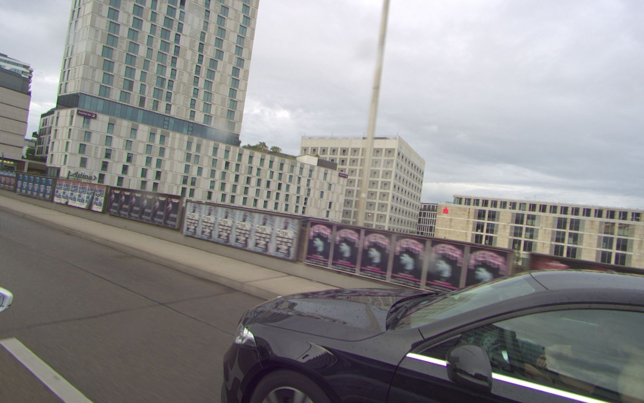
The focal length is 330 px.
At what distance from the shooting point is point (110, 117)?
77287mm

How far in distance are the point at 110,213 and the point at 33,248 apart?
4.15m

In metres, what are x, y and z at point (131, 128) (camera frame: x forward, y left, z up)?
(79.53, 46.05, 19.01)

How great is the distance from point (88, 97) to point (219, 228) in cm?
8753

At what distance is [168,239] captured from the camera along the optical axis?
9.28 metres

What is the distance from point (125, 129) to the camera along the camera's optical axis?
78886 mm

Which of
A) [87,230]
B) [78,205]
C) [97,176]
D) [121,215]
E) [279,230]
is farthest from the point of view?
[97,176]

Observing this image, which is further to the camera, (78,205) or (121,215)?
(78,205)

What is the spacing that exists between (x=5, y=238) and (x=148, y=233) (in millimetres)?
3093

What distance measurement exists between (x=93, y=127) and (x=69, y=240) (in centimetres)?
8377

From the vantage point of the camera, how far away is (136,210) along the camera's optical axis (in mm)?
10120

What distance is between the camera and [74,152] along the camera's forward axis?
243 feet

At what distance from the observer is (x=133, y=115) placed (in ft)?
261

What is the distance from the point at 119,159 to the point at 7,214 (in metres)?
78.0

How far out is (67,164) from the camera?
74.6m

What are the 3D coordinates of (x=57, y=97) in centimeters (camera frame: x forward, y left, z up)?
(7990, 6424, 2631)

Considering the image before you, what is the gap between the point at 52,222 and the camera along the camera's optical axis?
9942 mm

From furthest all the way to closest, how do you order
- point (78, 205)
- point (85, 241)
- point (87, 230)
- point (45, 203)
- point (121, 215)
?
point (45, 203)
point (78, 205)
point (121, 215)
point (87, 230)
point (85, 241)

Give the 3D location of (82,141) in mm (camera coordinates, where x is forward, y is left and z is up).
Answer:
(74646, 54379, 14965)

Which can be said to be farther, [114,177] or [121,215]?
[114,177]

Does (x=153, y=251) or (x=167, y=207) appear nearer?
(x=153, y=251)

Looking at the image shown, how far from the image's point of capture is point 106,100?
76646 mm

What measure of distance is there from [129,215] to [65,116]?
8814 centimetres
